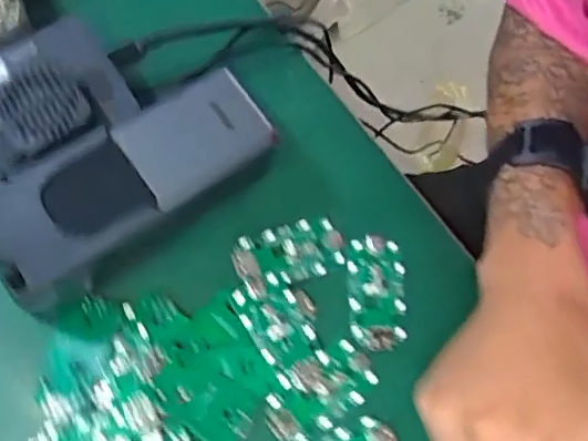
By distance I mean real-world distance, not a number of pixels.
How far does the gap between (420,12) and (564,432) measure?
1113 mm

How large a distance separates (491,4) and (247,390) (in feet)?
3.507

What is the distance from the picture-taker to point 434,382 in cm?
30.9

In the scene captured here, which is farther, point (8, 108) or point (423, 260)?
point (423, 260)

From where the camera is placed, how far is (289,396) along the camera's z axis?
34.4 cm

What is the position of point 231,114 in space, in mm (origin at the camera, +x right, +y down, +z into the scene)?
(-33, -56, 332)

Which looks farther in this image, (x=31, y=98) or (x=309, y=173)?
(x=309, y=173)

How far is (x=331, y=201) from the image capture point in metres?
0.380

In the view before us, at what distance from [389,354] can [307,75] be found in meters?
0.182

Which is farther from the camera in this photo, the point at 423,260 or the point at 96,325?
the point at 423,260

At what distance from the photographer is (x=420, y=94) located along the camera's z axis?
114.3cm

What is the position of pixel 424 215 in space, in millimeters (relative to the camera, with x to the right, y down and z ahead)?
(80, -3, 387)

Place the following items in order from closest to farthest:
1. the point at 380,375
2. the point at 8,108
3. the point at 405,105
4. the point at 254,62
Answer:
the point at 8,108, the point at 380,375, the point at 254,62, the point at 405,105

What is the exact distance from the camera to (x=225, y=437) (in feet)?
1.073

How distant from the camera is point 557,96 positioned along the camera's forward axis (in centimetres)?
36.7

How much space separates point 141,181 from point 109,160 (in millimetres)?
20

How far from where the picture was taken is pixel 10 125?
1.037 feet

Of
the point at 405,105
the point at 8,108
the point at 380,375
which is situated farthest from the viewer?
the point at 405,105

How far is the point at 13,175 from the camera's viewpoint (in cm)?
31.2

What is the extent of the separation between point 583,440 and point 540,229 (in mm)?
101

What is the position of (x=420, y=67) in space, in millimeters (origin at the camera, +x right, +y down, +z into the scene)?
(232, -282, 1166)

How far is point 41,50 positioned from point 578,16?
0.301m

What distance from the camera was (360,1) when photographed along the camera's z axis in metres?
1.227
